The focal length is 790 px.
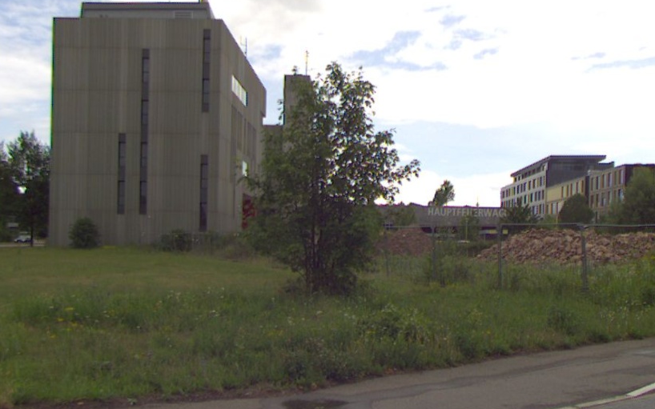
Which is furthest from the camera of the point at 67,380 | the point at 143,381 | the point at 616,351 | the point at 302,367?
the point at 616,351

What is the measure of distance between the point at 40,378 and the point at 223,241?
62.1 metres

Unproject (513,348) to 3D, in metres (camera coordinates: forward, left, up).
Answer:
(10.82, -2.57, -1.91)

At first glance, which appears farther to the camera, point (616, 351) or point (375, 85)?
point (375, 85)

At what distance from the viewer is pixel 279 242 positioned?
18.0 m

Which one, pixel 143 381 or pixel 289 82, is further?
pixel 289 82

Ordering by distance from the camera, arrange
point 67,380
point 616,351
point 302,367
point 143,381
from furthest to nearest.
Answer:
point 616,351
point 302,367
point 143,381
point 67,380

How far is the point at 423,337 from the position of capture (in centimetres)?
1014

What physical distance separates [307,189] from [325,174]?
75 centimetres

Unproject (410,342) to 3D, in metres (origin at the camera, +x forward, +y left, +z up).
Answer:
(9.83, -1.04, -1.67)

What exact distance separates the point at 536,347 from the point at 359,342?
2.94 meters

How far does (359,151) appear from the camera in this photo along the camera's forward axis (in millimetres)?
19294

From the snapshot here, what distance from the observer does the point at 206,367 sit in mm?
7971

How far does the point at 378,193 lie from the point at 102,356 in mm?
10933

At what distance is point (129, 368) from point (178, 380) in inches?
23.2

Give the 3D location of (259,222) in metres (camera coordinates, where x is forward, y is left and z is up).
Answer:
(17.89, 1.51, -0.41)

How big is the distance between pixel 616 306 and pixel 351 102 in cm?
728

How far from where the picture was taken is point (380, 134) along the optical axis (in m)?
18.0

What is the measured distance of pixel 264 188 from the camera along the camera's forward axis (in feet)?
59.7

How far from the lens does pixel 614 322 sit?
13149 mm

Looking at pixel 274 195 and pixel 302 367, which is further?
pixel 274 195

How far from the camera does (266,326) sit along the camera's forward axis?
36.8ft

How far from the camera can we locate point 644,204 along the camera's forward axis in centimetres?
7130
